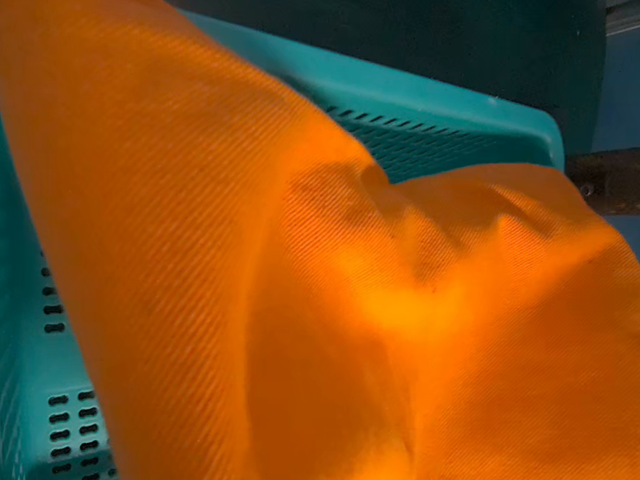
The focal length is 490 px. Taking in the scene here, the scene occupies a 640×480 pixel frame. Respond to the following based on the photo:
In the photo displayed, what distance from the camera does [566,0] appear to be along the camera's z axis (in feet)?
1.807

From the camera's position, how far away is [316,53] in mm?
210

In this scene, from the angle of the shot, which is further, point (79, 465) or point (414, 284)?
point (79, 465)

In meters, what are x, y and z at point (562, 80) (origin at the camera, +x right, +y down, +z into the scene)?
(0.242, -0.152, 0.563)

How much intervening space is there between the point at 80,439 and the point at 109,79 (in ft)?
0.719

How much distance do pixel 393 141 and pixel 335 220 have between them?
146 mm

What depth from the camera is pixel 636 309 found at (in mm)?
259

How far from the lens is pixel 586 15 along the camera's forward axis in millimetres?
581

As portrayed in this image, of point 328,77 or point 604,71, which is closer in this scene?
point 328,77

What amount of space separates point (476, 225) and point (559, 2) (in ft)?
1.346

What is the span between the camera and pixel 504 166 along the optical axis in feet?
0.885

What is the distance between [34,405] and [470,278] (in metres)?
0.219

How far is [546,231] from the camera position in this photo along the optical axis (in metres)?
0.251

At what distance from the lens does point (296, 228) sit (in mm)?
137

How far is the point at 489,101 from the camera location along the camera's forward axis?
0.966 ft

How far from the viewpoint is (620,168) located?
1.479ft

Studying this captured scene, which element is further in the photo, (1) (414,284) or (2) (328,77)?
(2) (328,77)

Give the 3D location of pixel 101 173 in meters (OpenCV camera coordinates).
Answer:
(-0.042, -0.012, 0.088)

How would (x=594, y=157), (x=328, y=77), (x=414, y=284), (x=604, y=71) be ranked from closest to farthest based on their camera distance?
(x=414, y=284) → (x=328, y=77) → (x=594, y=157) → (x=604, y=71)

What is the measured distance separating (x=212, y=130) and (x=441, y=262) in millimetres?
125

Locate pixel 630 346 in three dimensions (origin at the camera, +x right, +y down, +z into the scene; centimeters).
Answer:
(14.0, 4.7, 25.0)

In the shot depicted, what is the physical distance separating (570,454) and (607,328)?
59 millimetres

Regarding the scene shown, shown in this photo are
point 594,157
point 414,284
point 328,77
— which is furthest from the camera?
point 594,157
